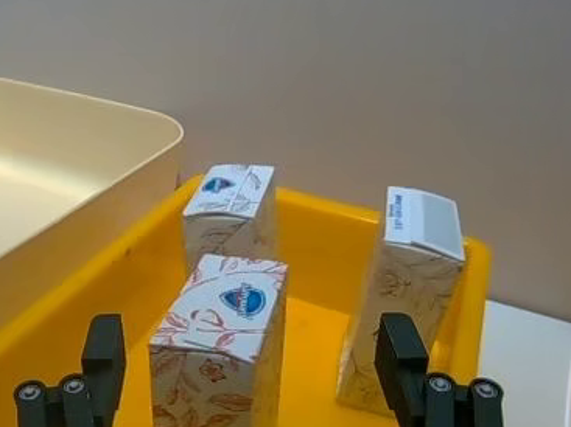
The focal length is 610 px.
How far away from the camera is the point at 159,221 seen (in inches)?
12.96

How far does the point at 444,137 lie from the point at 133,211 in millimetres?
203

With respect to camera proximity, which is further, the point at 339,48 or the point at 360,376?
the point at 339,48

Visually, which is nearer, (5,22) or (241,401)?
(241,401)

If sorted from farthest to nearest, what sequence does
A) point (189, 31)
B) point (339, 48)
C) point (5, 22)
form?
point (5, 22), point (189, 31), point (339, 48)

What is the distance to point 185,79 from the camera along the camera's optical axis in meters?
0.45

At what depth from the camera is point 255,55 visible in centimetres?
42.1

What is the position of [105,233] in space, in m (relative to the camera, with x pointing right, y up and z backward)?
(-0.105, -0.012, -0.348)

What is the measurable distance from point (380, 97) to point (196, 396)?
26.3cm

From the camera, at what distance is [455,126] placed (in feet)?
1.31

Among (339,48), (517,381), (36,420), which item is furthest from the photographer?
(339,48)

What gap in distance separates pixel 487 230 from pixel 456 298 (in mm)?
117

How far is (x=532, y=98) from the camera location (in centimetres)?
37.8

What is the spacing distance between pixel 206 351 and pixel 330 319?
7.80 inches

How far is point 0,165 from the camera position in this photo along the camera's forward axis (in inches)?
20.25

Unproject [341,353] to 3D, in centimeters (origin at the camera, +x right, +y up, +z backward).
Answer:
(3.1, -7.9, -35.3)

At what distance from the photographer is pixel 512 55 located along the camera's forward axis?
0.37 meters

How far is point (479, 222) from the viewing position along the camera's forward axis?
1.377ft

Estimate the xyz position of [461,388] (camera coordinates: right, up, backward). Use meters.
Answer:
(0.042, -0.043, -0.153)

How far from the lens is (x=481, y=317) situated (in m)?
0.29

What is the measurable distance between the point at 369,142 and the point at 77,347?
0.782ft

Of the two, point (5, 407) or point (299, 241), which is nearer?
point (5, 407)

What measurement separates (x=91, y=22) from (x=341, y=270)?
26.9cm
